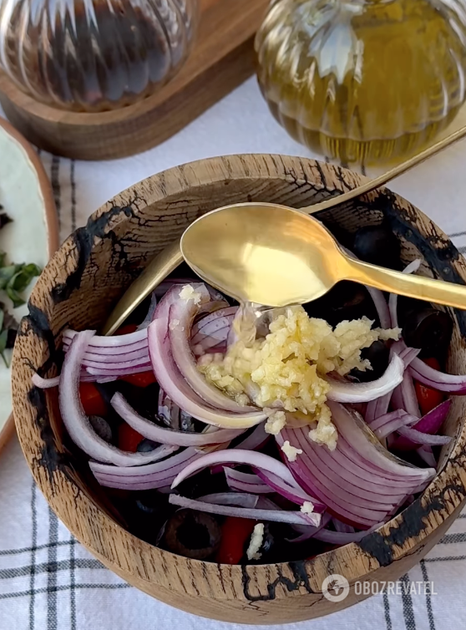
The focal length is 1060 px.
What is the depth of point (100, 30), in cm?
51.0
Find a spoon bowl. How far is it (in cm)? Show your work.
Position in the image: (261, 253)
Edges: (181, 240), (336, 260)
Size in pixels = √((336 − 181)² + (260 − 240)²) = 156 px
Physical size ≈ 6.1 cm
Depth = focal length × physical size / size in pixels = 1060 × 6.1 / 156 = 41.4 cm
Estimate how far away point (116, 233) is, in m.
0.414
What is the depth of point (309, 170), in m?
0.413
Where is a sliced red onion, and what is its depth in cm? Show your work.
Position in the image: (343, 480)
Edges: (281, 431), (402, 501)
Size in pixels = √((402 − 281)² + (501 − 431)²) = 140 px
Physical size ≈ 5.1 cm
Depth = focal length × physical size / size in pixels = 1060 × 5.1 / 140 = 38.6 cm
